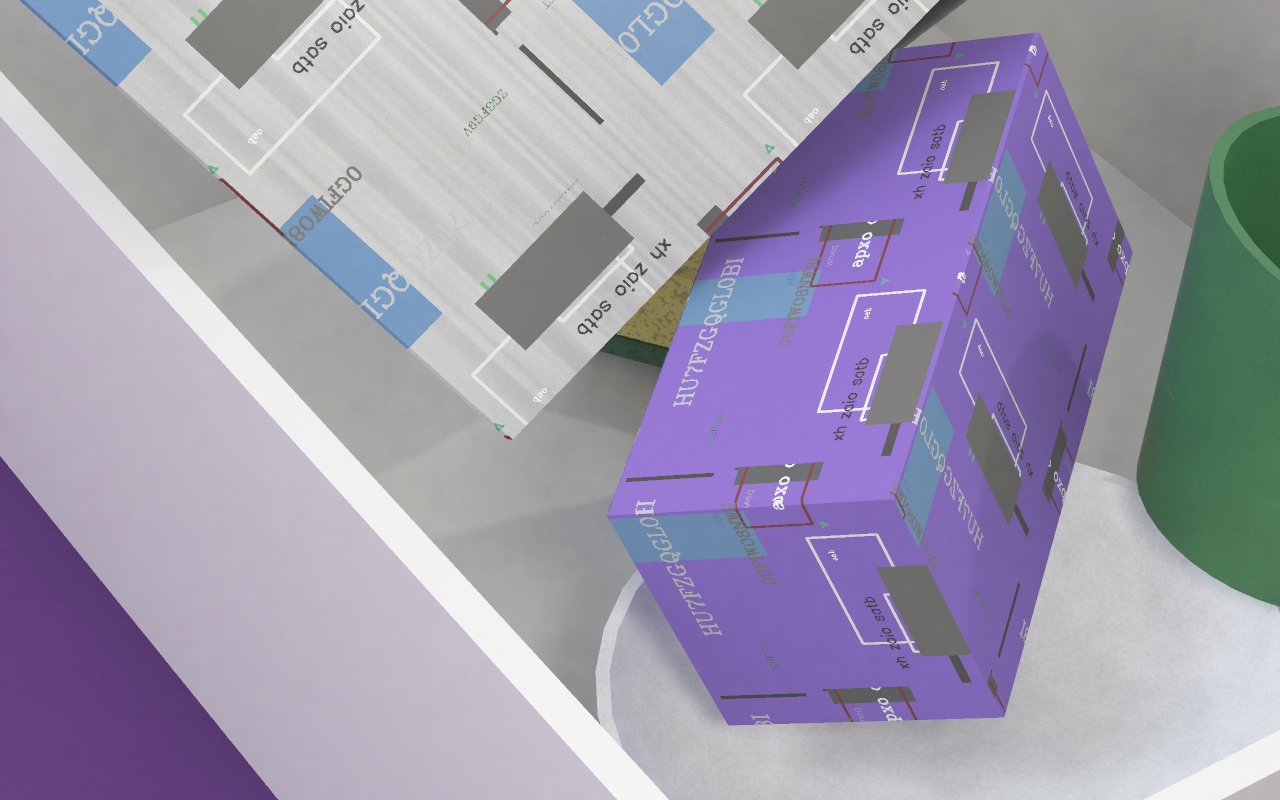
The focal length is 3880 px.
Work out how far the box at (x=882, y=398) is from the camera's viewpoint. In centimetres, please. Just the number.
77.2

Is the spot at pixel (x=960, y=285) at less than 40cm from the camera? Reply YES or NO.
NO.

how far away is the spot at pixel (x=1100, y=69) from the camera in this shot
In centimetres, please. Just the number.
100.4

From this vantage point, how far off is the spot at pixel (x=767, y=227)? In centimetres, please. Just the number.
82.4

From the viewpoint of this shot, is the spot at pixel (x=704, y=634) under 170cm away? Reply YES or NO.
YES.

How far is the spot at pixel (x=863, y=632) from where the picture was taken? In centimetres, please. Just the number.
78.6

How far away does the spot at pixel (x=88, y=214) sit from the point where this was shot? In centimetres, please. Just the number.
81.1

Estimate the true distance between the box at (x=882, y=398) and the spot at pixel (x=863, y=632). In centimetres, please. Just the number.
4.9

